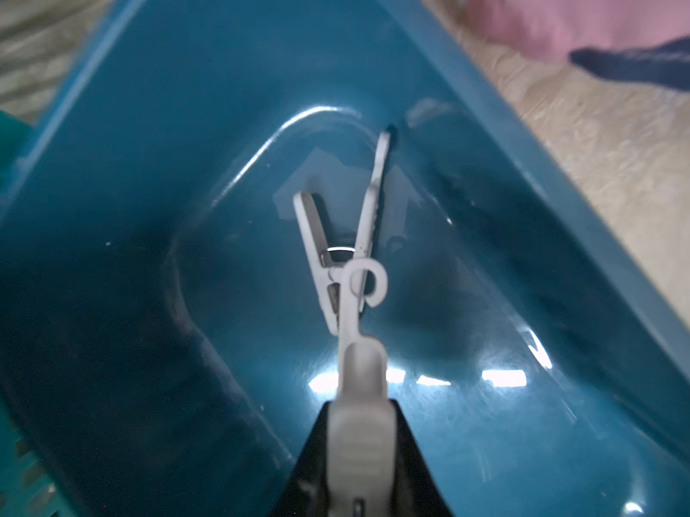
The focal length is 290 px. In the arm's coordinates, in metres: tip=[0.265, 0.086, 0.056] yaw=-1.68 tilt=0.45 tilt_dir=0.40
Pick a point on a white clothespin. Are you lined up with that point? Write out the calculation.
White clothespin: at (360, 358)
Spot straight below the gripper: (362, 422)
Offset right in the image ≈ 0.001 m
Offset up in the image ≈ 0.024 m
Image right, in the arm's axes = (cos(yaw), sin(yaw)) = (cos(-1.68), sin(-1.68)) = (-0.109, -0.994)
Image up, in the arm's axes = (-sin(yaw), cos(yaw)) = (0.994, -0.109)
Move = offset right × image right + offset up × image up = 0.001 × (-0.109, -0.994) + 0.024 × (0.994, -0.109) = (0.024, -0.004) m
Target = tip + move = (0.265, 0.086) + (0.024, -0.004) = (0.289, 0.082) m
Length of the move = √(0.024² + (-0.004)²) = 0.024 m
Lined up (within 0.02 m)? 0.024 ≥ 0.02, so no
